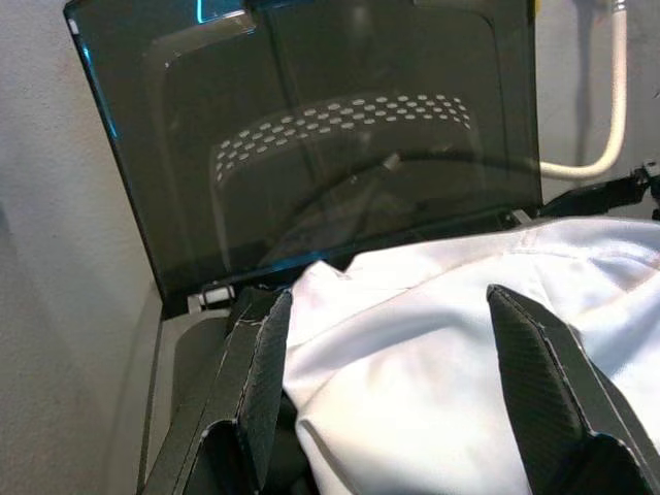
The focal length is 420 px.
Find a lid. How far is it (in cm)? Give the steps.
Location: (285, 133)
Edges: (115, 152), (536, 136)
Size in the image = √((536 - 115)² + (152 - 136)²) = 421 px
Physical size ≈ 43.4 cm
Distance = focal length · physical size / size in the image = 420 · 43.4 / 421 = 43.3 cm
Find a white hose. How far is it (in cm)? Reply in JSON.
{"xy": [620, 116], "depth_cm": 58.5}
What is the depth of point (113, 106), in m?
0.353
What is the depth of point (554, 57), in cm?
66.2
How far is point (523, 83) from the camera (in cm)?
45.0
